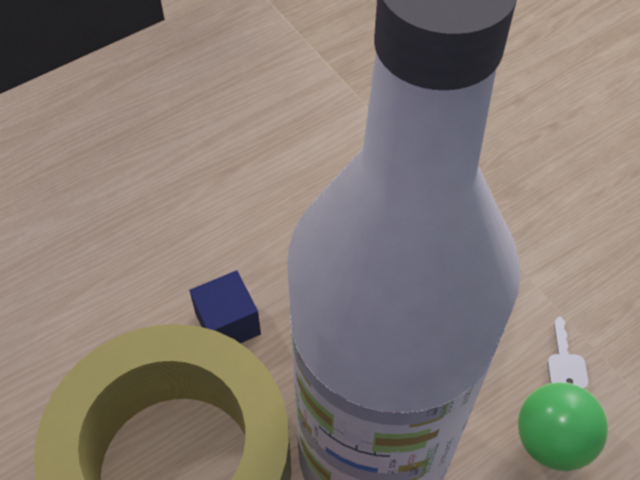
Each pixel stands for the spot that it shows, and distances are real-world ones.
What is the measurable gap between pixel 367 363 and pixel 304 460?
0.155 metres

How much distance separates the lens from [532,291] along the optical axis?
1.599ft

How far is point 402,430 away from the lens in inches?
12.02

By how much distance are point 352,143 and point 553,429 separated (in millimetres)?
225

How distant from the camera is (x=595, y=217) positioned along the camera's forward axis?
4.825 feet

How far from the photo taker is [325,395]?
30.3 centimetres

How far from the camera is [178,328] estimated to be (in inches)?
16.57

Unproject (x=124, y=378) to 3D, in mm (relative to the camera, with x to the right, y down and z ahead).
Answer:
(-94, 66, 412)

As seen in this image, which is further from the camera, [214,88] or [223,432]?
[214,88]

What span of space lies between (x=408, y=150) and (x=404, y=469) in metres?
0.177

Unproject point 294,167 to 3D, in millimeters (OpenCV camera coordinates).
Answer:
(-16, -45, 534)

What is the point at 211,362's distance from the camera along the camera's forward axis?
41.1 centimetres

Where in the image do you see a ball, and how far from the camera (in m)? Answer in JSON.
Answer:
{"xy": [562, 426], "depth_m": 0.402}

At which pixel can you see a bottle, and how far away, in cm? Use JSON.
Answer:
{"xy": [405, 257], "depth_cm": 23.7}

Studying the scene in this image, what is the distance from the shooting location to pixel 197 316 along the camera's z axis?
0.471 m

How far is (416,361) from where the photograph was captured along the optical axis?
0.259 m

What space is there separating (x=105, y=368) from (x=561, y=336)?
242mm

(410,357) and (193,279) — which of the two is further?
(193,279)

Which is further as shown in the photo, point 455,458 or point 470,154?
point 455,458
